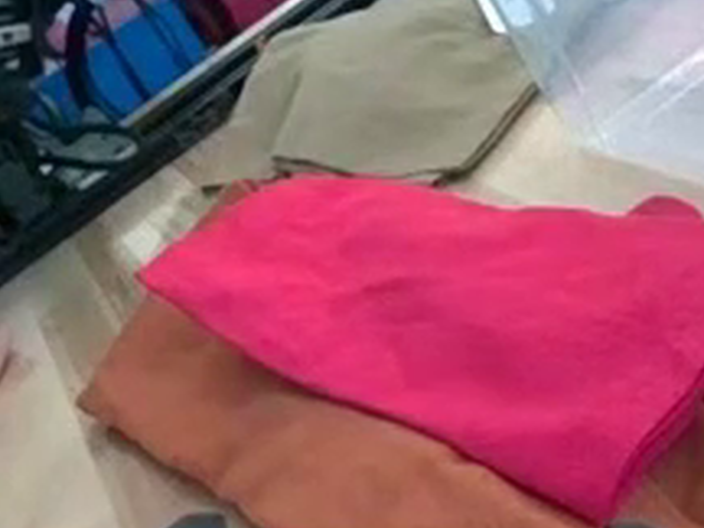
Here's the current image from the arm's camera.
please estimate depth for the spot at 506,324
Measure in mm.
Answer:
It's about 313 mm away.
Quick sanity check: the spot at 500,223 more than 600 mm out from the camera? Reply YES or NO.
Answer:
NO
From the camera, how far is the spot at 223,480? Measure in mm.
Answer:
Looks like 364 mm.
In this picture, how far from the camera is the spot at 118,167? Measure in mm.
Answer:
The depth is 754 mm.
